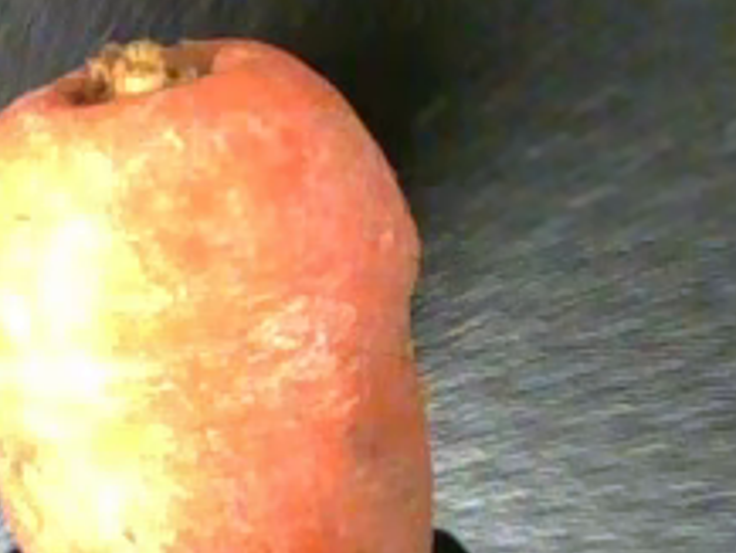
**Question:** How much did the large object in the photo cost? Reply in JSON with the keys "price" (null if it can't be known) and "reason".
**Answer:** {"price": null, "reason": "The photo doesn't show what it cost, so I can't tell."}

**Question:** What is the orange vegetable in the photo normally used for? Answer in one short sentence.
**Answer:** It is normally eaten, either raw or cooked.

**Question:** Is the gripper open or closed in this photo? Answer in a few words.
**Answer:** Can't tell from this view.

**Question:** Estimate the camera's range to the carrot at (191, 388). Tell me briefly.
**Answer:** I'd estimate 6.8 cm.

